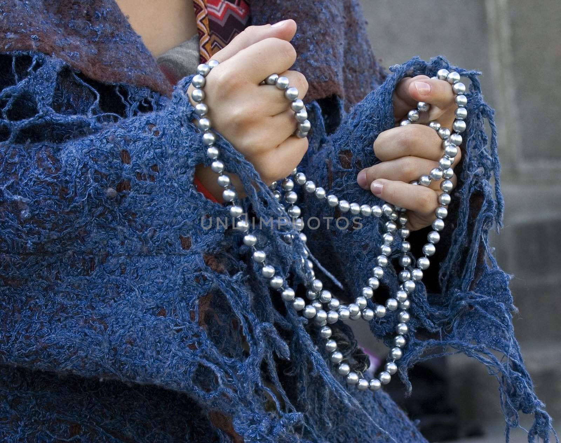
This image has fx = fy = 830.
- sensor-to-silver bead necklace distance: 50 centimetres.
